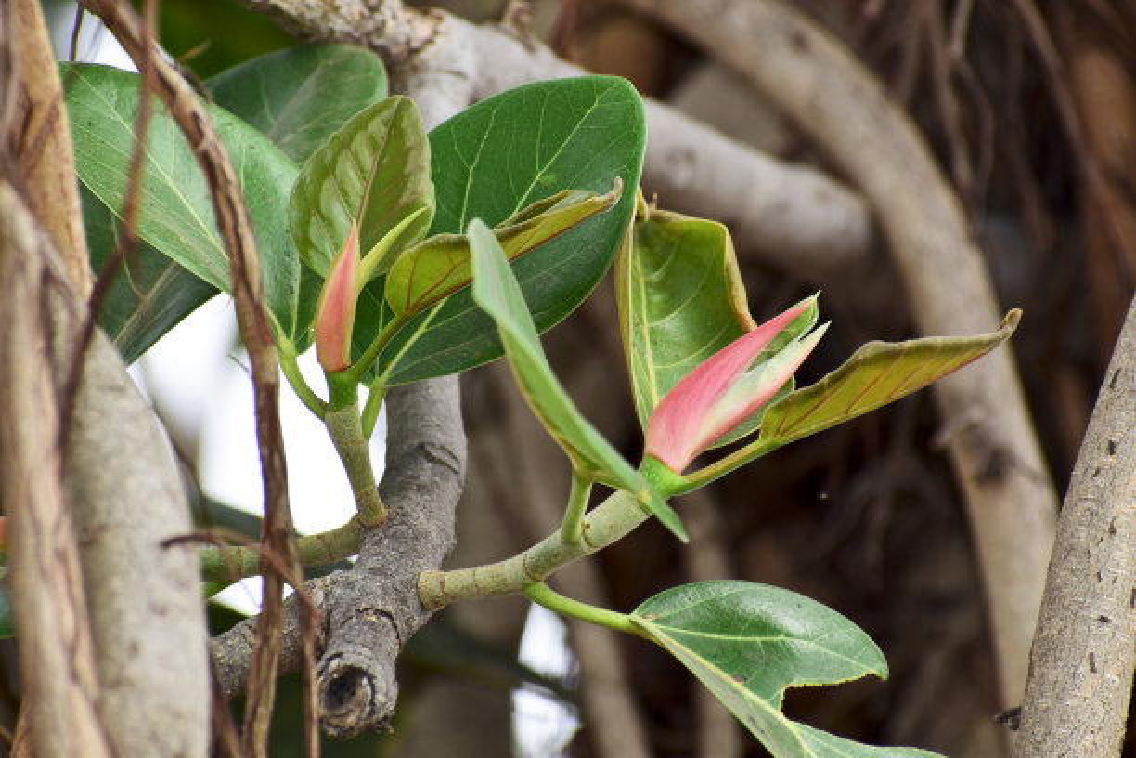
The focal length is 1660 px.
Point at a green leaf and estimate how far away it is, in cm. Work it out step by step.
Position in the image: (546, 383)
Edge pixels: (468, 231), (684, 539)
Size in pixels = sqrt((684 - 468)^2 + (539 - 231)^2) = 376 px
Real size: about 11.8 cm
Depth = focal length * real size / size in pixels = 1660 * 11.8 / 376 = 52.1 cm
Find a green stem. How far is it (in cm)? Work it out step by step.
Position in the image: (535, 556)
Edge pixels: (424, 602), (645, 511)
Size in pixels = sqrt((645 - 424)^2 + (602 - 511)^2) = 239 px
Real size: about 9.0 cm
Depth = focal length * real size / size in pixels = 1660 * 9.0 / 239 = 62.5 cm
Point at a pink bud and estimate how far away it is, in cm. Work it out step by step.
Position in the image: (724, 392)
Edge pixels: (648, 454), (812, 303)
Size in pixels = sqrt((812 - 648)^2 + (454 - 303)^2) = 223 px
Real size: about 8.1 cm
Depth = focal length * real size / size in pixels = 1660 * 8.1 / 223 = 60.3 cm
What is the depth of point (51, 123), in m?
0.55
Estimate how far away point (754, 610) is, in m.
0.67
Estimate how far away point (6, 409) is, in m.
0.47
